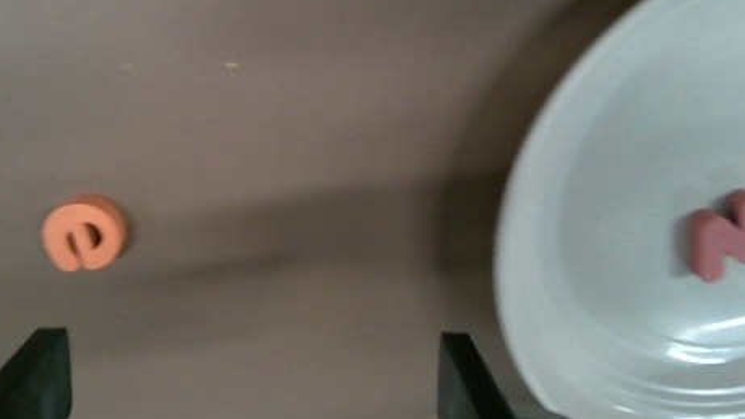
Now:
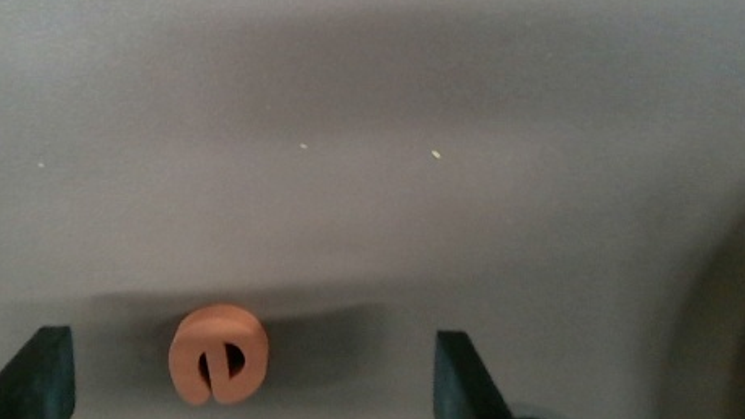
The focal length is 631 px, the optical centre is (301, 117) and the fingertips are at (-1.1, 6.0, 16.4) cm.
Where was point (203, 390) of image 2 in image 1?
[72, 258]
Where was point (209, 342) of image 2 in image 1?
[75, 223]
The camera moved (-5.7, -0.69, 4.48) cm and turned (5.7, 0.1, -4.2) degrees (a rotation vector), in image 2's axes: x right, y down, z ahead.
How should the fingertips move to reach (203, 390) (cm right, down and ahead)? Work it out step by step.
Match in image 1: (72, 258)
Lens distortion: small
Corrected for the turn = (72, 258) rotated by (-5.7, -0.1, 4.2) degrees = (52, 308)
Shift in x = 52 − 203 = -151 px
Pixels from centre = 52 − 301 = -249 px
Depth = (focal length × move right − pixels from centre × move ahead) ÷ shift = (631 × (-5.7) − (-249) × 4.48) ÷ (-151) = (-3596.7 − (-1115.52)) ÷ (-151) = -2481.18 ÷ (-151) = 16.4 cm
Right of the camera = (x − centre x) × depth ÷ focal length = (203 − 301) × 16.4 ÷ 631 = -2.5 cm
Down from the camera = (y − centre y) × depth ÷ focal length = (390 − 117) × 16.4 ÷ 631 = 7.1 cm
From the fingertips = (right, down, depth) − fingertips = (-2.5, 7.1, 16.4) − (-1.1, 6.0, 16.4) = (-1.4, 1.1, 0.0) cm
Would closing now pinch that exact spot? maybe
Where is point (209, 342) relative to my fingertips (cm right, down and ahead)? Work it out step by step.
Match in image 1: (75, 223)
Lens distortion: small
Corrected for the turn = (75, 223) rotated by (-5.7, -0.1, 4.2) degrees = (59, 271)
Shift in x = 59 − 209 = -150 px
Pixels from centre = 59 − 301 = -242 px
Depth = (focal length × move right − pixels from centre × move ahead) ÷ shift = (631 × (-5.7) − (-242) × 4.48) ÷ (-150) = (-3596.7 − (-1084.16)) ÷ (-150) = -2512.54 ÷ (-150) = 16.8 cm
Right of the camera = (x − centre x) × depth ÷ focal length = (209 − 301) × 16.8 ÷ 631 = -2.4 cm
Down from the camera = (y − centre y) × depth ÷ focal length = (342 − 117) × 16.8 ÷ 631 = 6.0 cm
From the fingertips = (right, down, depth) − fingertips = (-2.4, 6.0, 16.8) − (-1.1, 6.0, 16.4) = (-1.3, 0.0, 0.4) cm
Would closing now pinch that exact spot? yes
